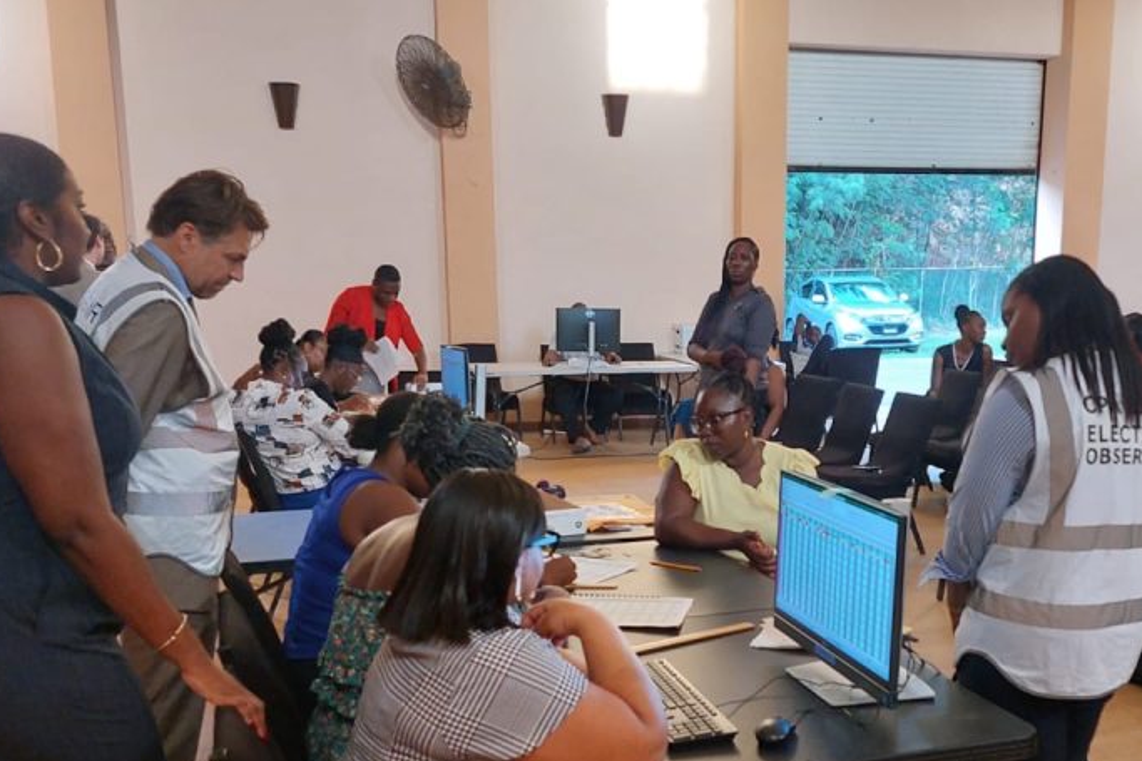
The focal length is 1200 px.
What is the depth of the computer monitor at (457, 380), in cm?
521.9
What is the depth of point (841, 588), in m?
2.061
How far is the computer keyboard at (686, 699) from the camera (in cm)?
196.5
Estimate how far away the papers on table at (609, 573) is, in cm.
294.5
